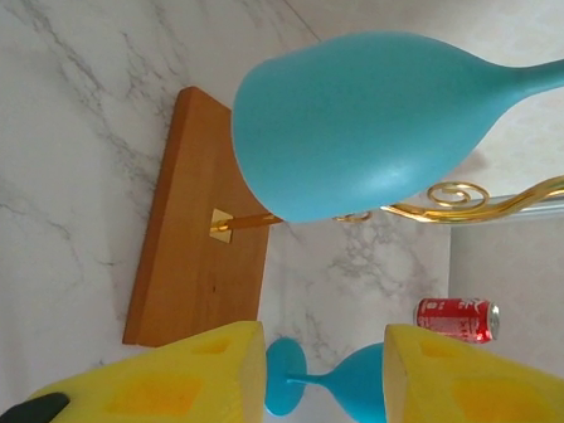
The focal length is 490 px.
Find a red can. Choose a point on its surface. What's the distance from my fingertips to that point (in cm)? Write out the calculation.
Where the fingertips would meet: at (326, 349), depth ≈ 9.5 cm
Red can: at (470, 320), depth ≈ 70.2 cm
Ahead = object depth - fingertip depth = 70.2 - 9.5 = 60.7 cm
Right of the fingertips ≈ 21.1 cm
Down from the fingertips ≈ 14.9 cm
Total distance = √(ahead² + right² + down²) = √(60.7² + 21.1² + 14.9²) = 66.0 cm
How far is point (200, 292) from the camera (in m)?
0.39
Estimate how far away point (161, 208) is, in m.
0.38
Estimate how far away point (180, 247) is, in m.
0.38
